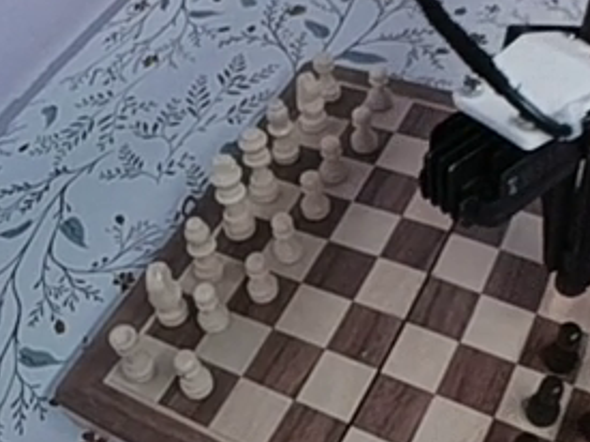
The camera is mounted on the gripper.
Which one is more distant from the lens: point x=168, y=138 or point x=252, y=329?
[A] point x=168, y=138
[B] point x=252, y=329
[A] point x=168, y=138

point x=408, y=393 further from lens than point x=539, y=237
[A] Yes
[B] No
[B] No

how far away is point x=408, y=393 from point x=485, y=189
[A] 3 cm
[B] 7 cm
[C] 13 cm
[D] 2 cm
[C] 13 cm

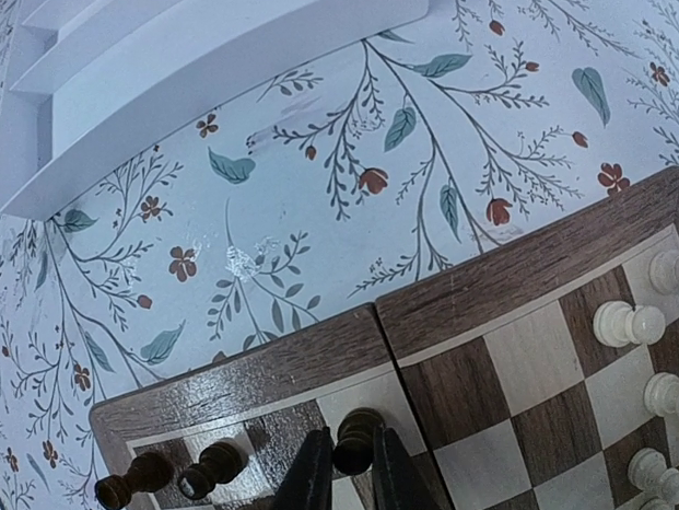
Which one is more distant from the lens: point x=223, y=35 or point x=340, y=32?
[A] point x=340, y=32
[B] point x=223, y=35
[B] point x=223, y=35

point x=69, y=148 further from lens than point x=115, y=310
[A] Yes
[B] No
[B] No

how far away is point x=223, y=35 from point x=478, y=32
[A] 7 cm
[B] 13 cm
[B] 13 cm

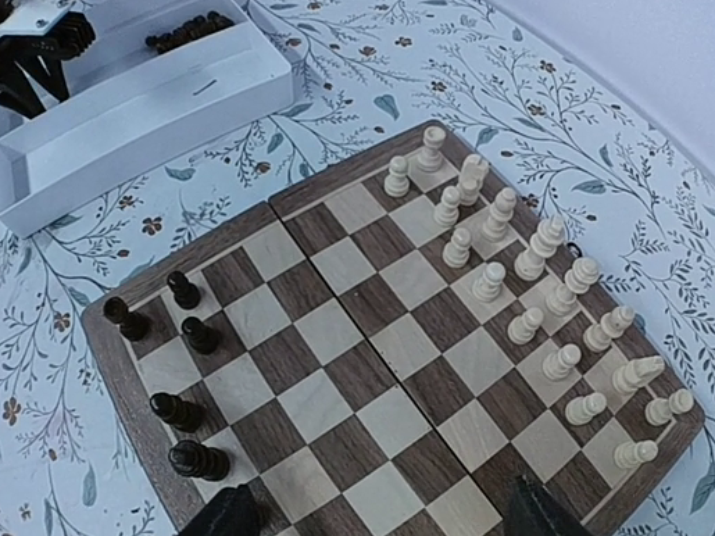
Which one is more distant from the lens: point x=161, y=356 or point x=388, y=115?
[A] point x=161, y=356
[B] point x=388, y=115
[B] point x=388, y=115

point x=47, y=508 further from lens than point x=397, y=114
[A] Yes
[B] No
[B] No

how far away is point x=358, y=217 from point x=474, y=17
[A] 15 cm
[B] 7 cm
[C] 32 cm
[C] 32 cm

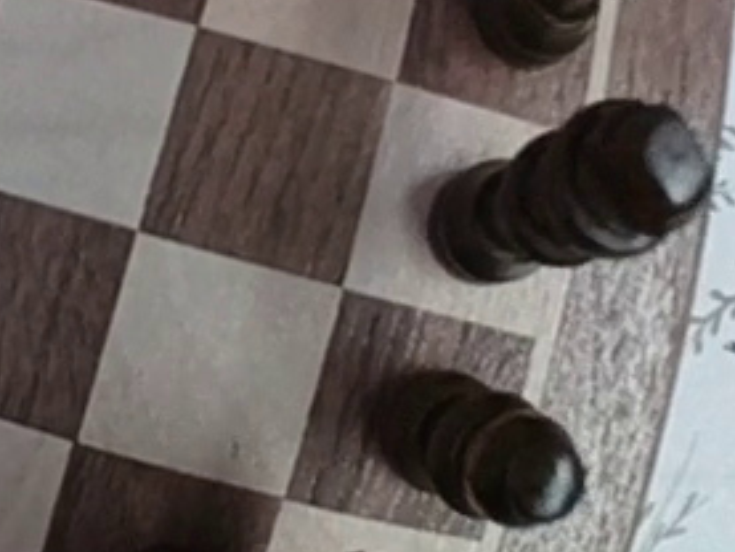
Which one is more distant from the lens: point x=529, y=237 or point x=152, y=327?
[A] point x=152, y=327
[B] point x=529, y=237
[A] point x=152, y=327

how far away is point x=152, y=327 from point x=555, y=91
[A] 13 cm
[B] 7 cm
[B] 7 cm

